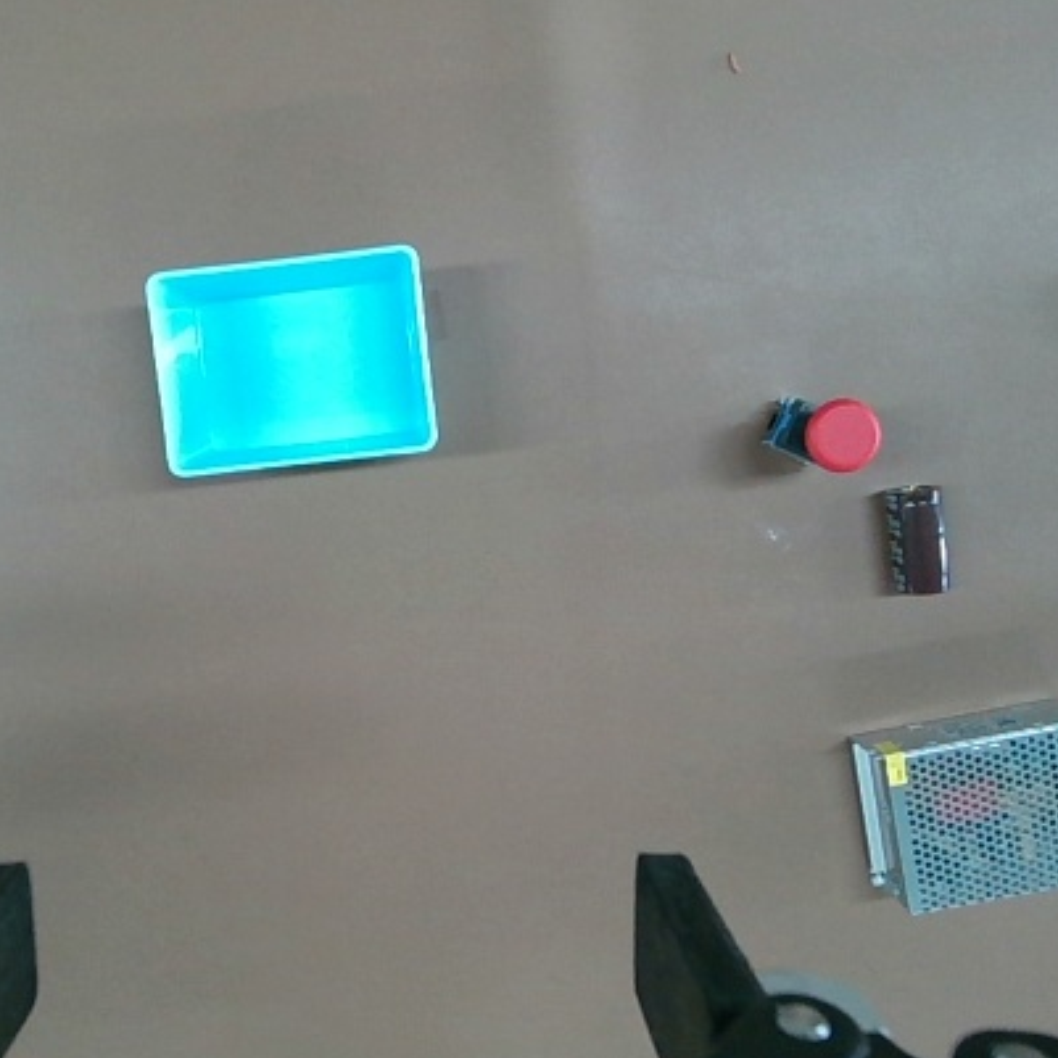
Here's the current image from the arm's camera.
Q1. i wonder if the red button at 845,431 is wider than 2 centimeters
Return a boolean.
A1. True

